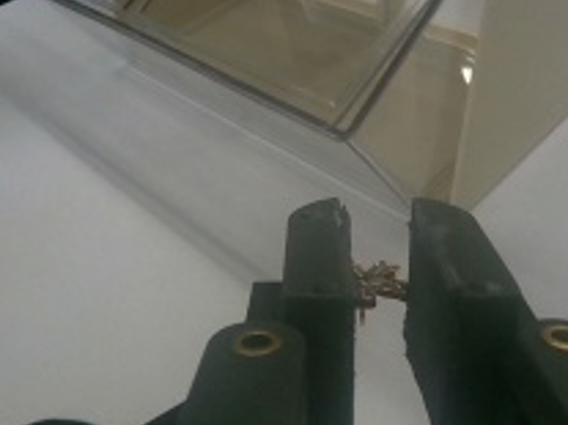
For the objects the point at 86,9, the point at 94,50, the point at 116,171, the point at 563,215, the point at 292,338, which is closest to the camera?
the point at 292,338

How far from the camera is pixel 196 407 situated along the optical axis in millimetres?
62

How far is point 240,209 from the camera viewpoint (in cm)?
29.3

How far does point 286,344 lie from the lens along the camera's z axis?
0.073 metres

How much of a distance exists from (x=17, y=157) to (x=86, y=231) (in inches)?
3.65

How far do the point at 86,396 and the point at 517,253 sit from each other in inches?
7.07

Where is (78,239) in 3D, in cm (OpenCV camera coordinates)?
(-9.9, 1.4, 29.9)

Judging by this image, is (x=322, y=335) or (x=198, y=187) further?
(x=198, y=187)

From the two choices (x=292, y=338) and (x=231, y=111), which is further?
(x=231, y=111)

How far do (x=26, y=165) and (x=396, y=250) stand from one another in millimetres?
223

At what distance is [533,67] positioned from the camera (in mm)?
244

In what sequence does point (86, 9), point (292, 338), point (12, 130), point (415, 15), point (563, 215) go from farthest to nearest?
point (12, 130) > point (86, 9) > point (563, 215) > point (415, 15) > point (292, 338)

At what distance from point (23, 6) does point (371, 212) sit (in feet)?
1.307

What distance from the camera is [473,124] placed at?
0.747ft

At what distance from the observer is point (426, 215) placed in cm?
9.7

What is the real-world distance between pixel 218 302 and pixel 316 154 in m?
0.097

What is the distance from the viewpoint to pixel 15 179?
347mm

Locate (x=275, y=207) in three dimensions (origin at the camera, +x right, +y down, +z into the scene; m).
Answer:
(-0.003, -0.002, 0.289)

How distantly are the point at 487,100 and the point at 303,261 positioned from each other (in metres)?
0.167

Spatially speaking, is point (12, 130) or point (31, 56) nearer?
point (12, 130)

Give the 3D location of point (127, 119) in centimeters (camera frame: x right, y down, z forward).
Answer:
(-9.2, -5.5, 37.1)

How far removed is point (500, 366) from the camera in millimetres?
76

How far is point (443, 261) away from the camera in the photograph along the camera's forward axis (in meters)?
0.083
